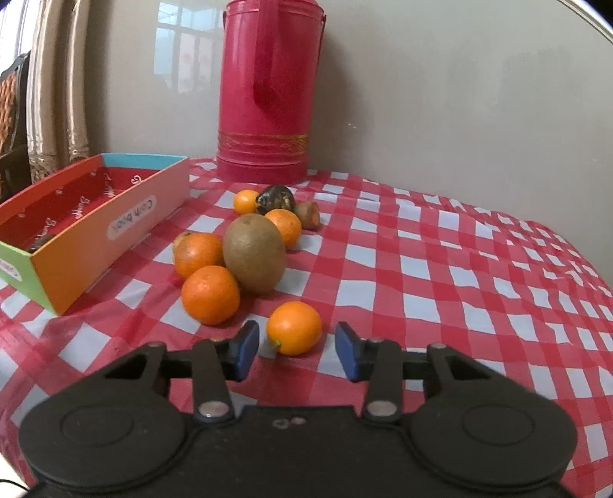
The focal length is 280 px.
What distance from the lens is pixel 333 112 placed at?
0.462 meters

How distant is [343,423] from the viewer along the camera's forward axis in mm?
52

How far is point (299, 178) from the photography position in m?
0.431

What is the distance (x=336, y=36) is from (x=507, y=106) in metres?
0.337

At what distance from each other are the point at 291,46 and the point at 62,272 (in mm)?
362

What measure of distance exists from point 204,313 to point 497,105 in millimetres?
564

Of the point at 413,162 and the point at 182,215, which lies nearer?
the point at 182,215

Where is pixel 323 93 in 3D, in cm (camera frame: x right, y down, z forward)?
(4.5, -29.7, 44.7)

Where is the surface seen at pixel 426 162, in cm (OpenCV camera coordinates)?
(23.4, -17.8, 46.6)

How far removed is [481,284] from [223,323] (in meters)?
0.249

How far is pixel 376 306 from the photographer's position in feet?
0.703

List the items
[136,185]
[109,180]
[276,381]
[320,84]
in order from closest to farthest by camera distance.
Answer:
1. [276,381]
2. [136,185]
3. [109,180]
4. [320,84]

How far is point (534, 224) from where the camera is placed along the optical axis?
0.436 meters

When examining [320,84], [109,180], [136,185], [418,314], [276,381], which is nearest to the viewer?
[276,381]

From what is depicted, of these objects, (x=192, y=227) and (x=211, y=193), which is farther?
(x=211, y=193)

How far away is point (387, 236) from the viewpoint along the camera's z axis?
313 millimetres

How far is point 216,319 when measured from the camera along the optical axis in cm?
17.4

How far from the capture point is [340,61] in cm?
41.0

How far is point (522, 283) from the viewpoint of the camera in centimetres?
25.8

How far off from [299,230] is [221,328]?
0.120 m

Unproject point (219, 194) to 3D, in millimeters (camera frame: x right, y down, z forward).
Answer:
(-103, -86, 358)

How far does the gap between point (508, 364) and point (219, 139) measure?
0.455 m

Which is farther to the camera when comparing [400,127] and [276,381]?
[400,127]
